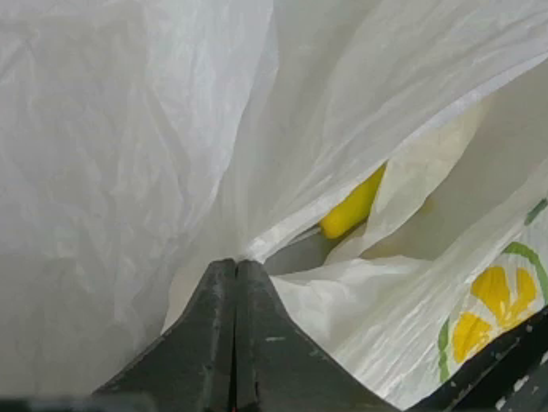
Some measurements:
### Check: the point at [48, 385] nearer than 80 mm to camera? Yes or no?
No

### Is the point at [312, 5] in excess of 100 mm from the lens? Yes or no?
Yes

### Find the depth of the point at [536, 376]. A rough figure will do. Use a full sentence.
The depth at the point at [536, 376] is 320 mm.

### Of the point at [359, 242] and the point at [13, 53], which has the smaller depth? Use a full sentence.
Of the point at [359, 242] and the point at [13, 53], nearest the camera position is the point at [13, 53].

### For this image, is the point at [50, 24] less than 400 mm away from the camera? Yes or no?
Yes

